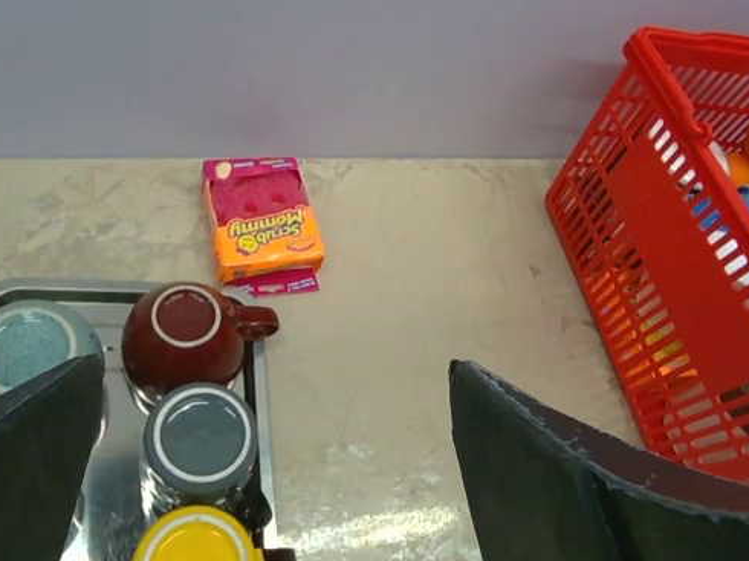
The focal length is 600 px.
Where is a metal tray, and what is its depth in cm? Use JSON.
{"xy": [107, 520], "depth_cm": 46.9}
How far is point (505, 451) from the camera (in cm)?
10.8
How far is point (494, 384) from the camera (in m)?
0.120
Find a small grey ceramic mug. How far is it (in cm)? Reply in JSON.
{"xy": [23, 340], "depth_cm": 44.3}
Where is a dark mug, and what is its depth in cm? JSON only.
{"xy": [185, 335], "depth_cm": 47.7}
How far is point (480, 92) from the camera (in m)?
0.696
